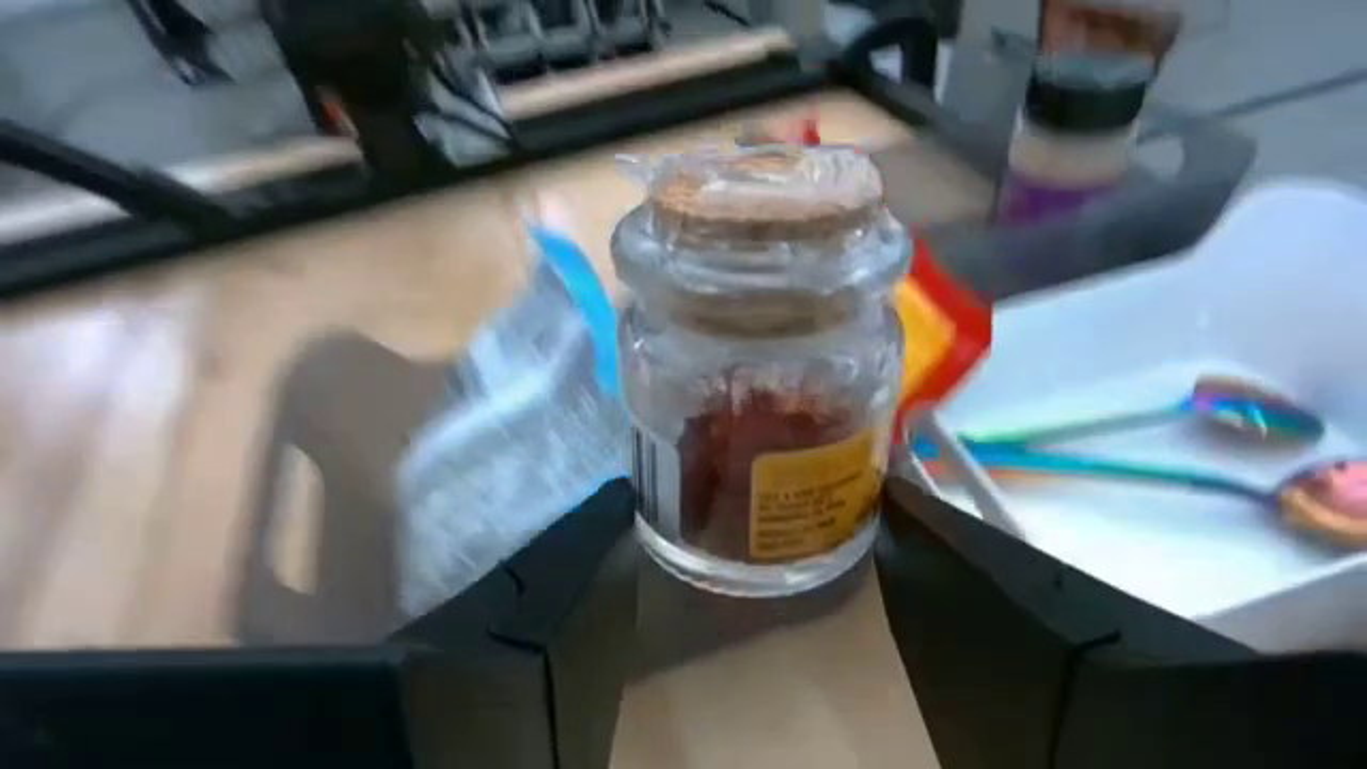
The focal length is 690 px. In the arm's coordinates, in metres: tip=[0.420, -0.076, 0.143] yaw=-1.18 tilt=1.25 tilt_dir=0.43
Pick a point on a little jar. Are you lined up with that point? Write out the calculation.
Little jar: pixel (752, 364)
Where the gripper would land if it went straight down: (753, 506)
Gap right in the picture ≈ 0.002 m
Gap up in the picture ≈ -0.014 m, after correcting for the viewing angle (in raw pixels, the point is above the landing spot)
Picture right, in the arm's axes = (cos(yaw), sin(yaw)) = (cos(-1.18), sin(-1.18)) = (0.381, -0.925)
Picture up, in the arm's axes = (-sin(yaw), cos(yaw)) = (0.925, 0.381)
Move = gap right × picture right + gap up × picture up = 0.002 × (0.381, -0.925) + (-0.014) × (0.925, 0.381) = (-0.012, -0.007) m
Target = tip + move = (0.420, -0.076) + (-0.012, -0.007) = (0.408, -0.083) m
Length of the move = √((-0.012)² + (-0.007)²) = 0.014 m
Lined up (within 0.02 m)? 0.014 < 0.02, so yes
